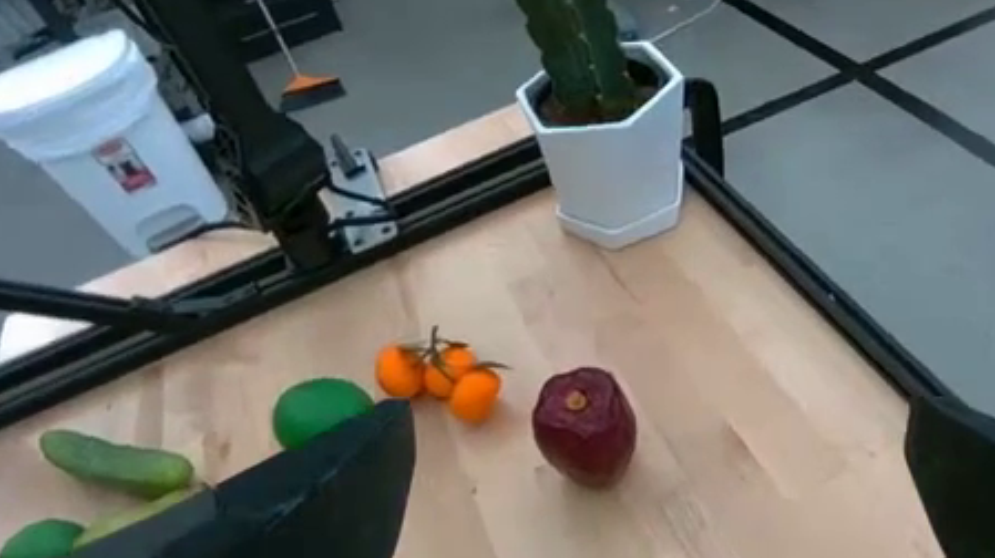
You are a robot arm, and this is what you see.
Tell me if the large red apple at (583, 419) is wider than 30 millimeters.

yep

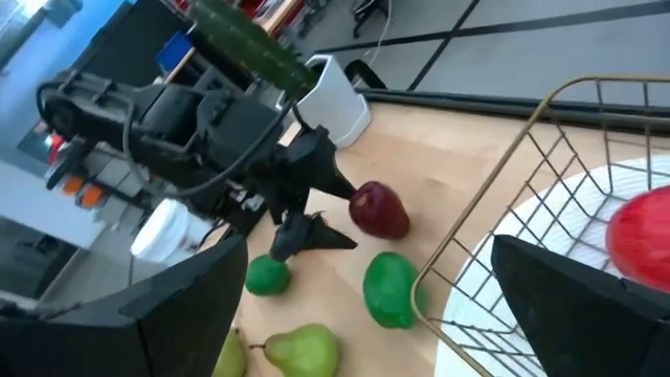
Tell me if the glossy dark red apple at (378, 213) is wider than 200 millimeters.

nope

